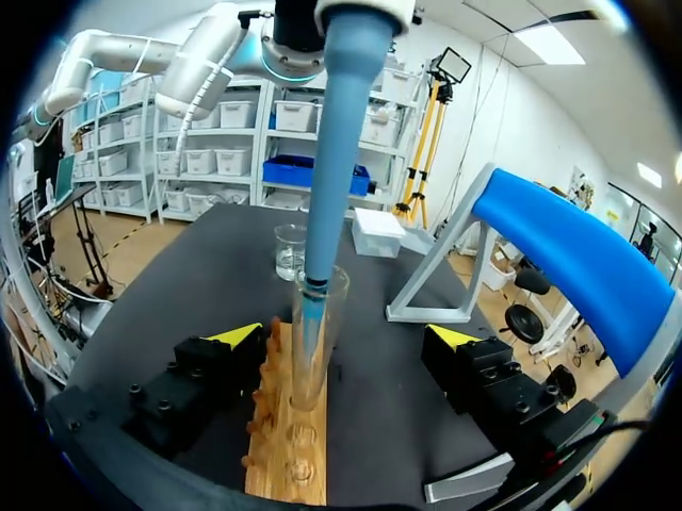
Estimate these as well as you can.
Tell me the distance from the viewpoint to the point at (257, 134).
In this image, the depth of the point at (257, 134) is roughly 1.50 metres.
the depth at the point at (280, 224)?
Seen from the camera, the point at (280, 224) lies at a depth of 0.58 metres.
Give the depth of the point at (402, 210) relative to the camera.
The distance between the lens and the point at (402, 210) is 1.68 metres.
